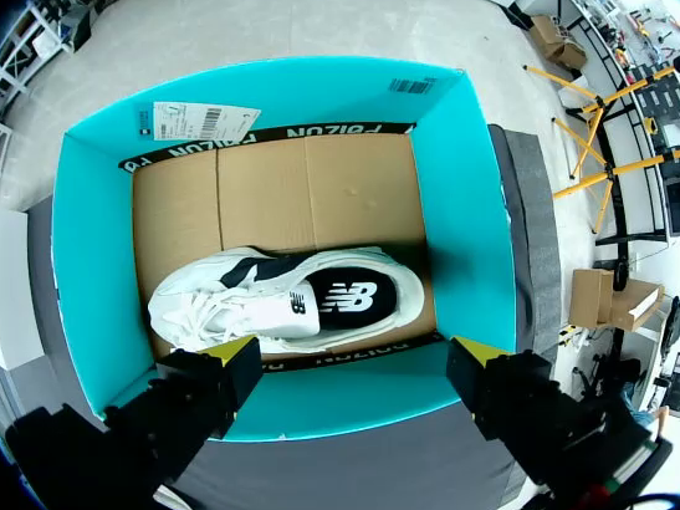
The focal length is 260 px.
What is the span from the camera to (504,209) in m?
0.172

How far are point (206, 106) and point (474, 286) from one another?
0.306 metres

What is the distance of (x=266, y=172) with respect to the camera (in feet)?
0.986

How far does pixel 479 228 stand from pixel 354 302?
140mm

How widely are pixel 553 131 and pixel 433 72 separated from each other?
6.536 feet

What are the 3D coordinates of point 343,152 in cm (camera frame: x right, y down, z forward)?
(0.4, -12.8, 31.0)

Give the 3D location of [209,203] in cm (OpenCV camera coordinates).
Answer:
(-16.2, -6.2, 29.1)

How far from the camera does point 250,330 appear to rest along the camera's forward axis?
221mm

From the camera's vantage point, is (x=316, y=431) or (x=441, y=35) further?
(x=441, y=35)

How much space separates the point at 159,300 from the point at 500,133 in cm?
54.5

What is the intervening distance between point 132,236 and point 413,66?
1.251 ft

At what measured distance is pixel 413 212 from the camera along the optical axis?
0.319 meters

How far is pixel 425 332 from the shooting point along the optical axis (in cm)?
31.8

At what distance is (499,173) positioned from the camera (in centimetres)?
17.1

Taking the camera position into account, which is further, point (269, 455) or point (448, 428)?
point (448, 428)

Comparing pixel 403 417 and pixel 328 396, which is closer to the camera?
pixel 403 417

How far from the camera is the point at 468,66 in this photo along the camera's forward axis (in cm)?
119.3

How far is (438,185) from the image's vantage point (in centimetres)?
26.9

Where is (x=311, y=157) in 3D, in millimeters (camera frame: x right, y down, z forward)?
(-36, -120, 306)

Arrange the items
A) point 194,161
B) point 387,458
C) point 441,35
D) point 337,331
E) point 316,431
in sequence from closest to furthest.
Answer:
point 316,431, point 337,331, point 194,161, point 387,458, point 441,35

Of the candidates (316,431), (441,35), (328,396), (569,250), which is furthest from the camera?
(569,250)

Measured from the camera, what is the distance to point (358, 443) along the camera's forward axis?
0.316 m

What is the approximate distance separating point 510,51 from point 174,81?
235.2cm
